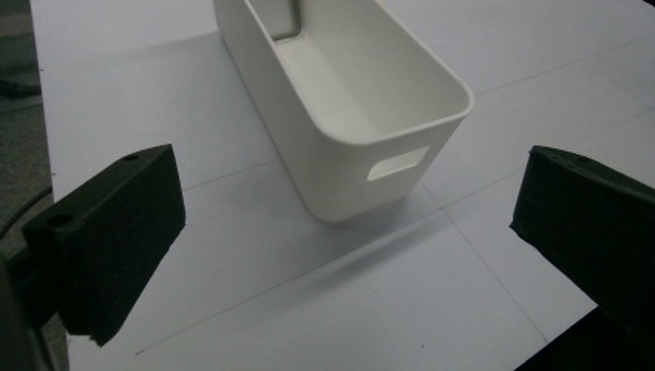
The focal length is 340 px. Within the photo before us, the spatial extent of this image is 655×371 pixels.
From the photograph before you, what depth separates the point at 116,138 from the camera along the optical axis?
0.260 metres

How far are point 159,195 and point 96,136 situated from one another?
0.761 feet

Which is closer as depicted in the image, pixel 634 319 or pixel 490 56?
pixel 634 319

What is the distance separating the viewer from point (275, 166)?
0.264 m

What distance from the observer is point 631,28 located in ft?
1.533

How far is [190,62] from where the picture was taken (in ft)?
1.056

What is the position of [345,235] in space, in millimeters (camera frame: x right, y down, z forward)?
(12, 35, 236)

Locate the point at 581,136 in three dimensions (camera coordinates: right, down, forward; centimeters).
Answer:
(25.0, -4.8, 32.7)

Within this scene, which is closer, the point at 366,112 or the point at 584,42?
the point at 366,112

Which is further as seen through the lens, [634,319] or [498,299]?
[498,299]

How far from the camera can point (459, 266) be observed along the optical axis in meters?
0.233

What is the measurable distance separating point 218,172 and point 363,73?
0.145 metres

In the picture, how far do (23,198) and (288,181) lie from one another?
40.63 inches

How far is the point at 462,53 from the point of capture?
0.386m

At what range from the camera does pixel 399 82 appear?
0.245m

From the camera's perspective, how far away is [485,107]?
33.4cm

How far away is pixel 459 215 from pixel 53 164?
11.94 inches

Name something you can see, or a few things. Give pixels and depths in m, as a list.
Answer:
- bin (348, 99): 0.313 m
